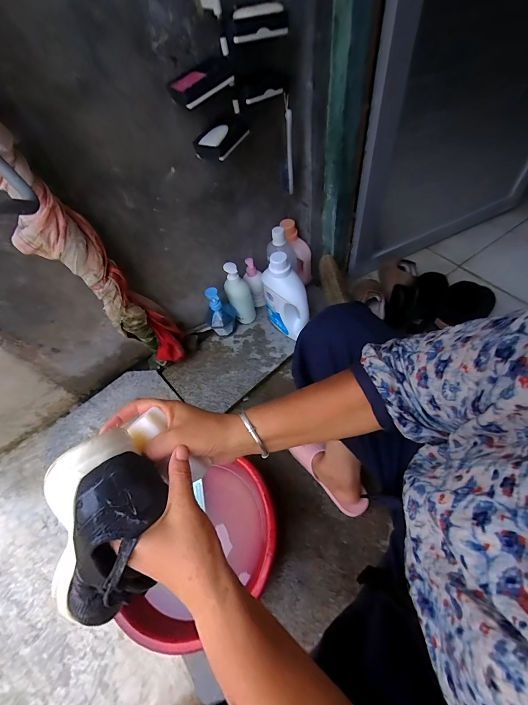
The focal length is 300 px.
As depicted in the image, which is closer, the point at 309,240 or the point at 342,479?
the point at 342,479

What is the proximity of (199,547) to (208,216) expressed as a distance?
79.8 centimetres

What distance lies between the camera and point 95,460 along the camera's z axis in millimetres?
266

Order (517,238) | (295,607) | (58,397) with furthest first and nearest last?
(517,238) > (58,397) > (295,607)

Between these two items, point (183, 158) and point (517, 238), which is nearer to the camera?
point (183, 158)

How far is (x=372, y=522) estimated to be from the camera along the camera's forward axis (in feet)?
2.288

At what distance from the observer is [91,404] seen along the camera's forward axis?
3.122ft

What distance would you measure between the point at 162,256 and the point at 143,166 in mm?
217

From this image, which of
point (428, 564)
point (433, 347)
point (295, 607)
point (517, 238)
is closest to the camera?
point (428, 564)

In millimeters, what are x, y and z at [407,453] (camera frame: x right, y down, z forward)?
(207, 146, 435)

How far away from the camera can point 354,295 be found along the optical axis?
1.064m

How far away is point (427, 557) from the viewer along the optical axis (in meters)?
0.258

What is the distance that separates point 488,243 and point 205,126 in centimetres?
117.8

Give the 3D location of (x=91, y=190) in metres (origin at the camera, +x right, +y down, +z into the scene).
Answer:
(-0.361, -0.339, 0.632)

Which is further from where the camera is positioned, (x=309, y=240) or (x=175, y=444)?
(x=309, y=240)

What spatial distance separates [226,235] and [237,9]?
17.77 inches

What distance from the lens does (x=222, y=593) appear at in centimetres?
24.0

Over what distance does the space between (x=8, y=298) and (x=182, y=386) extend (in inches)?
18.58

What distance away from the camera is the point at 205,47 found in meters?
0.589

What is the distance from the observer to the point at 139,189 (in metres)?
0.681

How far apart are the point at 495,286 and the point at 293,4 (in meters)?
0.997

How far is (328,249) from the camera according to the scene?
39.44 inches

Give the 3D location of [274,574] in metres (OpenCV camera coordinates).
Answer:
(0.024, 0.493, 0.670)
